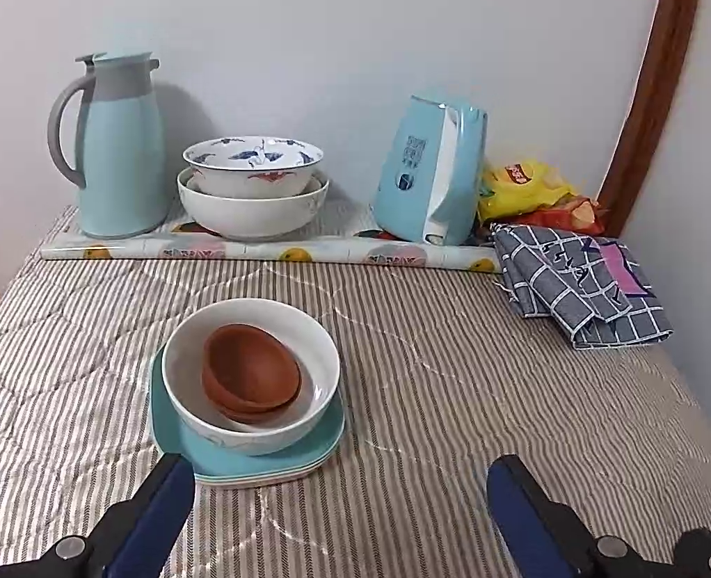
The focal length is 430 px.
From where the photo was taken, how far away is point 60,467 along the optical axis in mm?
248

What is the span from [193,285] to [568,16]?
28.25 inches

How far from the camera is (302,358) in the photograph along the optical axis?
31.5cm

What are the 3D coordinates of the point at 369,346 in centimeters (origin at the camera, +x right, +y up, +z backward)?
(1.3, -5.6, -41.6)

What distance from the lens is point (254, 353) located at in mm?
303

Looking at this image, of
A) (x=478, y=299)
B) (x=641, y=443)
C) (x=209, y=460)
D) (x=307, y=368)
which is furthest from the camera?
(x=478, y=299)

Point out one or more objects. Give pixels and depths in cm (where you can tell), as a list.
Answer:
- white bowl [319, 359]: 30.6 cm
- checked cloth [585, 286]
- teal thermos jug [114, 137]: 43.0 cm
- teal tissue pack [432, 171]: 52.8 cm

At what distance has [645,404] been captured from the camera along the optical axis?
1.369 feet

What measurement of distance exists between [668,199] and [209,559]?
34.02 inches

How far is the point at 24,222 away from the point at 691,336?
46.03 inches

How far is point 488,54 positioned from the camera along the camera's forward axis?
585 millimetres

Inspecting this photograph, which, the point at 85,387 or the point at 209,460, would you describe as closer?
the point at 209,460

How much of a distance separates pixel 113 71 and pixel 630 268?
2.469 ft

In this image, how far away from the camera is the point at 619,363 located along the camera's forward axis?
474mm

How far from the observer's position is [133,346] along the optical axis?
0.363 meters

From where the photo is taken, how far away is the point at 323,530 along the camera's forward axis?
0.258m

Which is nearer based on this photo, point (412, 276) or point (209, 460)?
point (209, 460)

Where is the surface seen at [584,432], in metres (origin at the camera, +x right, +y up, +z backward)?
(0.232, -0.136, -0.366)
